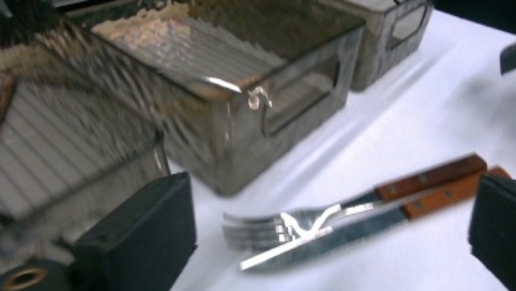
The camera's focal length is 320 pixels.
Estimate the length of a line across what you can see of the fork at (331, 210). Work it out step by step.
Actual size ≈ 15.5 cm
Edges: (224, 237), (444, 183)
Apparent size = sqrt((444 - 224)^2 + (237 - 183)^2) = 227 px
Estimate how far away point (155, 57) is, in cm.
31.4
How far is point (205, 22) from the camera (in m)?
0.36
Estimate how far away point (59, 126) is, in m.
0.23
